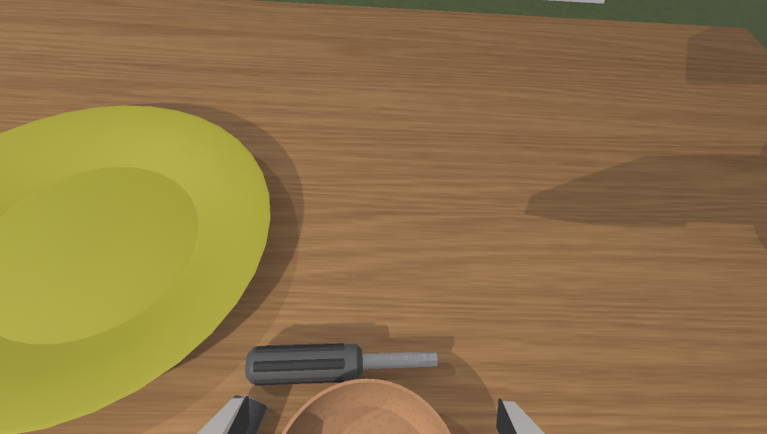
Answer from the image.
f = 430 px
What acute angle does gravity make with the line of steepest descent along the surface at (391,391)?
7°

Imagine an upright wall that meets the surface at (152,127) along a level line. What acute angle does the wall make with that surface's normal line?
20°

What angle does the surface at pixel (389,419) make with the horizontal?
0°

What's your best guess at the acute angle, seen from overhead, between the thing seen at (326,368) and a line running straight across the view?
3°

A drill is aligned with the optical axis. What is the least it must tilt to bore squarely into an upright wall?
53°

